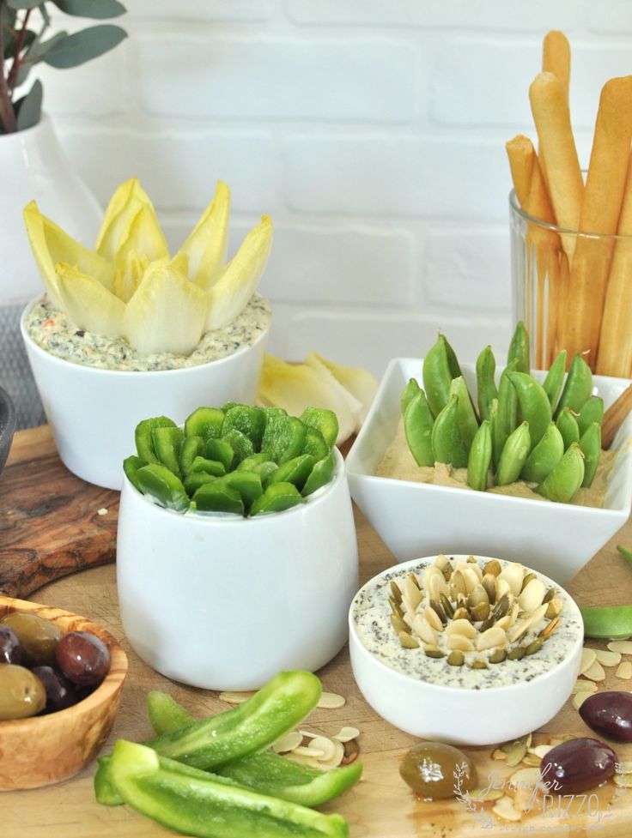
Prompt: is the purple olive at [577, 766] over 0.8 cm wide
Yes or no?
Response: yes

Prompt: is the green olive at [436, 770] over 1 cm wide
Yes or no?
Response: yes

Prompt: is the white ceramic bowl at [129, 400] over 22 cm wide
Yes or no?
Response: no

Prompt: the breadstick at [558, 152] how wide
Use cm.
Response: 1.5

